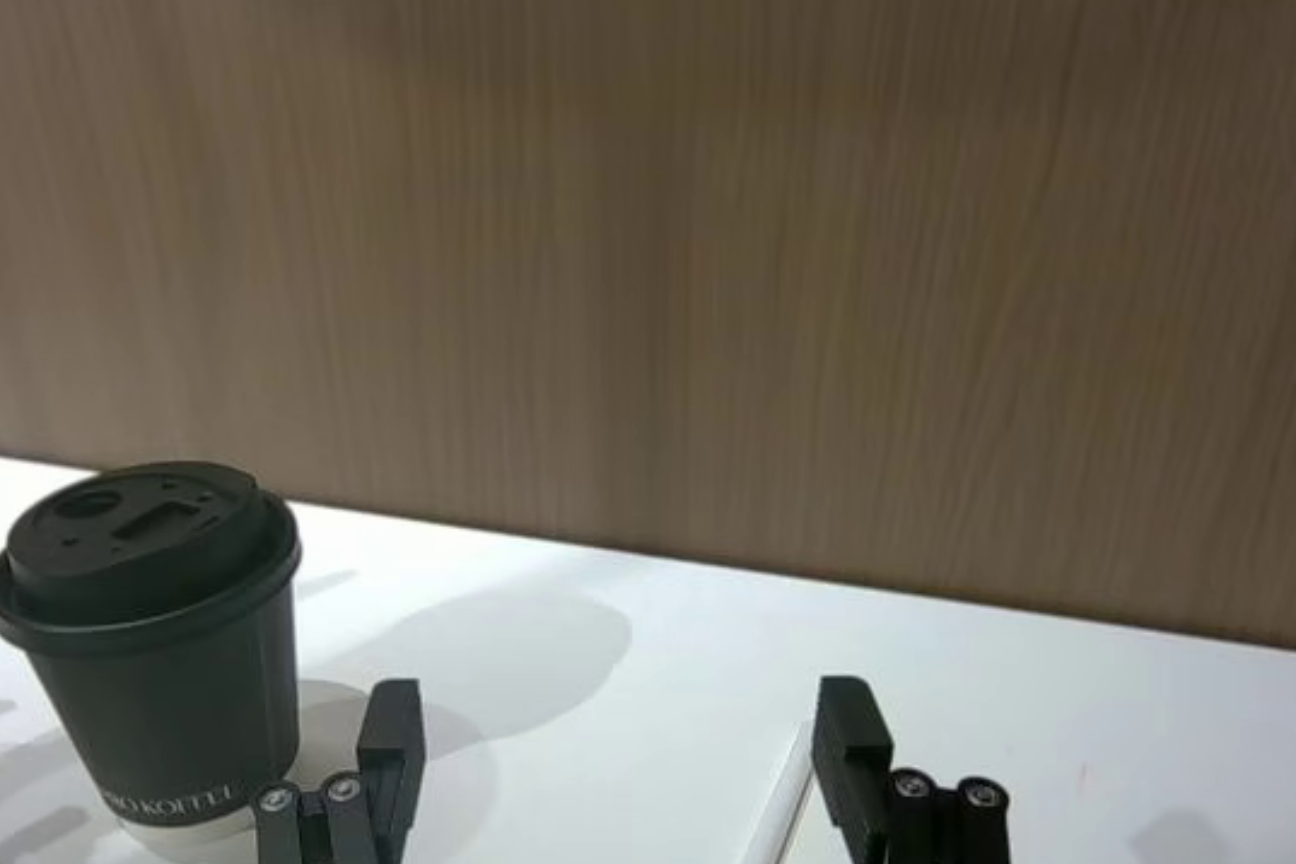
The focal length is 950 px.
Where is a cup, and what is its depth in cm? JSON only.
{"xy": [158, 640], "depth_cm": 25.5}
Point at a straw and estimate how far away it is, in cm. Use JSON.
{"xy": [773, 826], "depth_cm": 31.3}
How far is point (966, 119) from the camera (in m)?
0.329
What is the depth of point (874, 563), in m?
0.428
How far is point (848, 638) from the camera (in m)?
0.398
